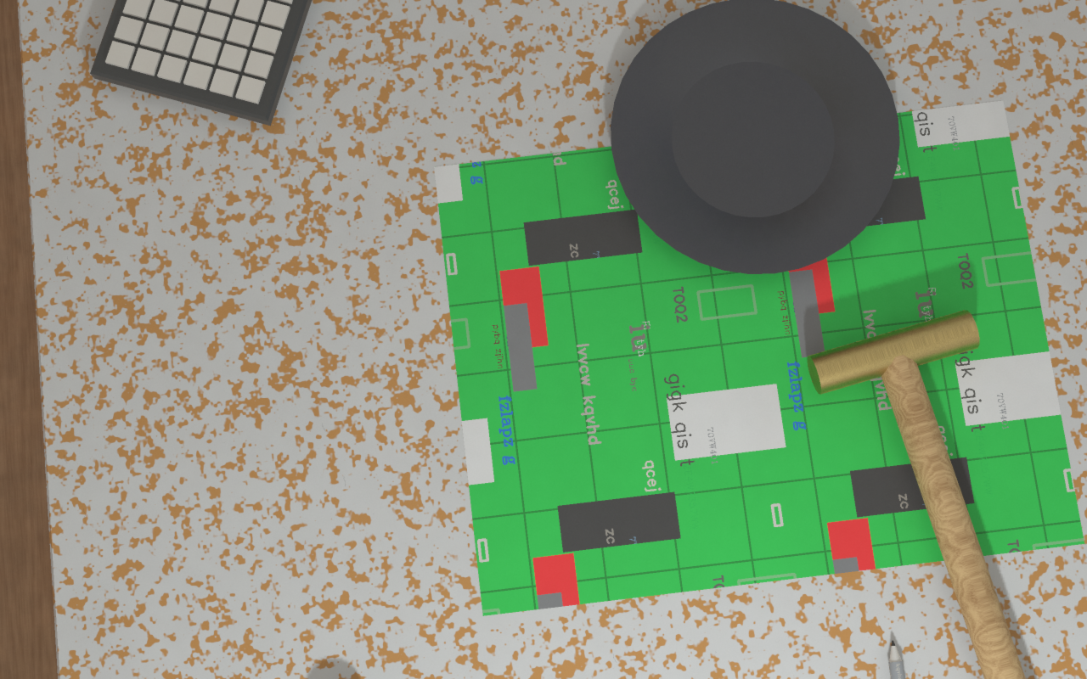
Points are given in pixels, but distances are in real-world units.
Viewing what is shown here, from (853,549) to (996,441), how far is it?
0.396 feet

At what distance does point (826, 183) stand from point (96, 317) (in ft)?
1.665

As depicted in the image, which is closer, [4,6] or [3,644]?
[3,644]

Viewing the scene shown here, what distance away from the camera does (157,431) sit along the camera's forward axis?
1028 mm

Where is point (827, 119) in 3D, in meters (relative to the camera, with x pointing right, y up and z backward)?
(0.197, 0.153, -1.059)

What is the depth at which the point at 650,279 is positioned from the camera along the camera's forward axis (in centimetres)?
104.3

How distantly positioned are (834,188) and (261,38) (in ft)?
1.340

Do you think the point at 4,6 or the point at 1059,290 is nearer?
the point at 1059,290

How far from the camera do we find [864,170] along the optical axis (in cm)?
104.4

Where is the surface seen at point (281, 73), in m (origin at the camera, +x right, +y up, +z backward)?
(-0.182, 0.185, -1.061)

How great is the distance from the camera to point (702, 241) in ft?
3.396

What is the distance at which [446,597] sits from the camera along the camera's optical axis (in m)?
1.005

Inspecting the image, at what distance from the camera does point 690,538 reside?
101.0 cm

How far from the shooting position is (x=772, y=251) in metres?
1.033

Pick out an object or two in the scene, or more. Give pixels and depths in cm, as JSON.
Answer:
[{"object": "hammer", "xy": [932, 463], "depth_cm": 99.2}]

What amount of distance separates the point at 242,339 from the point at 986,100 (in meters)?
0.540

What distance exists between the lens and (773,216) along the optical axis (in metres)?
1.046
